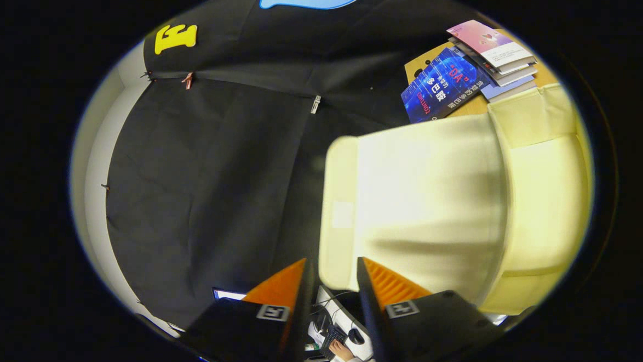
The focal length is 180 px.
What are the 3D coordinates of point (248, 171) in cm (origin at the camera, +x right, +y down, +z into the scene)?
(-30.3, -4.4, 70.2)

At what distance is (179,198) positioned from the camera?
1.947ft

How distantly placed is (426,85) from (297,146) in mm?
580

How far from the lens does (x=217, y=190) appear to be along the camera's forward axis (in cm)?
65.5

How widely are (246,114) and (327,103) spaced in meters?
0.40

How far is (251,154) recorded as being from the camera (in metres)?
0.71

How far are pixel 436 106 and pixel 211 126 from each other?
847 millimetres

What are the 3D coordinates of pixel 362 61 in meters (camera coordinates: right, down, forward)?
(0.167, -0.609, 0.613)

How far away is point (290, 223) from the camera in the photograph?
28.68 inches

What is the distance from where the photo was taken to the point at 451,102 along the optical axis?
30.3 centimetres

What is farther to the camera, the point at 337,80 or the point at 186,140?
the point at 337,80

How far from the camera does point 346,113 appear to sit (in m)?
0.86

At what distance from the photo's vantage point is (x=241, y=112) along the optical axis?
714 mm

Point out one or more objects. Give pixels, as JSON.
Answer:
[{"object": "pale wall", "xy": [96, 163]}, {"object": "cream storage box", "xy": [548, 202]}, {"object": "keyboard", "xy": [331, 336]}]

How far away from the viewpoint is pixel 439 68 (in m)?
0.30

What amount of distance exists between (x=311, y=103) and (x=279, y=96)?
0.548 feet

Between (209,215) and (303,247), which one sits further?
(303,247)

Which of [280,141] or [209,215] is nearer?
[209,215]
